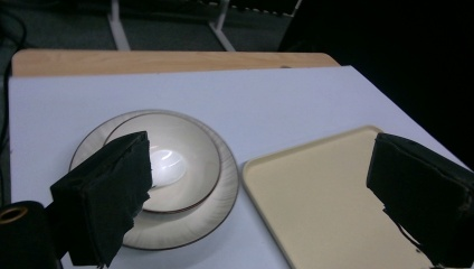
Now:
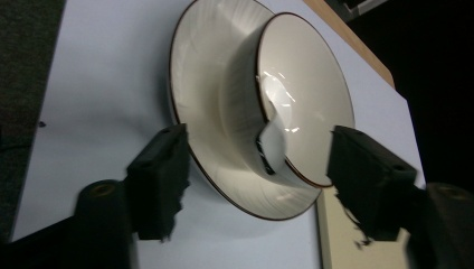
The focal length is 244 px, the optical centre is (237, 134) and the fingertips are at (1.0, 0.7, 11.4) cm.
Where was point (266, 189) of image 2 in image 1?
[191, 222]
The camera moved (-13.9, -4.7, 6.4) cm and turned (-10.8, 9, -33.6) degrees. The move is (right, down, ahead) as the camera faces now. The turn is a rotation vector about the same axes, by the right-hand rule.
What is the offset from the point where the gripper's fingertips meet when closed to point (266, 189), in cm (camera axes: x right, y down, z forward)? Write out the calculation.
Match in image 1: (191, 222)
Lens distortion: small
Corrected for the turn = (191, 222) rotated by (10.8, -9, 33.6) degrees = (125, 127)
Parallax in x = 125 - 266 = -141 px
Pixels from centre = 125 - 237 = -112 px
Depth = (focal length * move right - pixels from centre * move ahead) / parallax = (244 * (-13.9) - (-112) * 6.4) / (-141) = (-3391.6 - (-716.8)) / (-141) = -2674.8 / (-141) = 19.0 cm
Right of the camera = (x - centre x) * depth / focal length = (266 - 237) * 19.0 / 244 = 2.3 cm
Down from the camera = (y - centre y) * depth / focal length = (189 - 134) * 19.0 / 244 = 4.3 cm
Offset = (right, down, depth) - fingertips = (2.3, 4.3, 19.0) - (1.0, 0.7, 11.4) = (1.3, 3.6, 7.6) cm
Between the fingers? no
